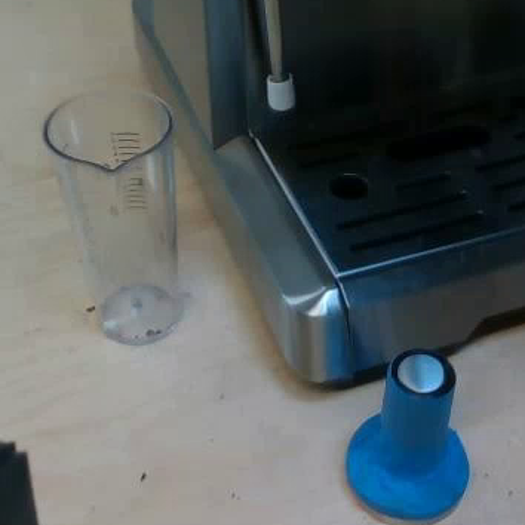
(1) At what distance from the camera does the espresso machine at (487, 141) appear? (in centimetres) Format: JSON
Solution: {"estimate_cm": 45.7}
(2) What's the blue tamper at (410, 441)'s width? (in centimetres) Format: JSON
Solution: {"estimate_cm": 4.5}
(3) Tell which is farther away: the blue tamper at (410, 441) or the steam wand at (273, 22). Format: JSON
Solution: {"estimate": "steam wand"}
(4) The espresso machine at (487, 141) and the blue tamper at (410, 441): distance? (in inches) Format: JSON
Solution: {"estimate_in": 7.3}
